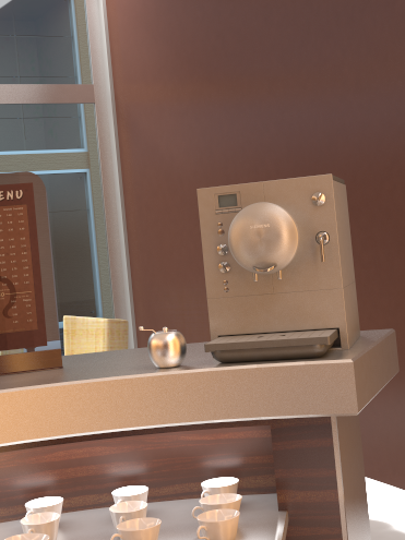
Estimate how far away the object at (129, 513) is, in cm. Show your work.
Edges: (110, 516), (147, 504)
True span ≈ 6.9 cm
Span in pixels = √((147 − 110)² + (516 − 504)²) = 39 px
Focal length ≈ 970 px
Depth = focal length × true span ÷ span in pixels = 970 × 6.9 ÷ 39 = 171.6 cm
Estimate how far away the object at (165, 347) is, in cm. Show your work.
Edges: (138, 327), (180, 364)
True span ≈ 10.6 cm
Span in pixels = √((180 − 138)² + (364 − 327)²) = 56 px
Depth = focal length × true span ÷ span in pixels = 970 × 10.6 ÷ 56 = 183.6 cm
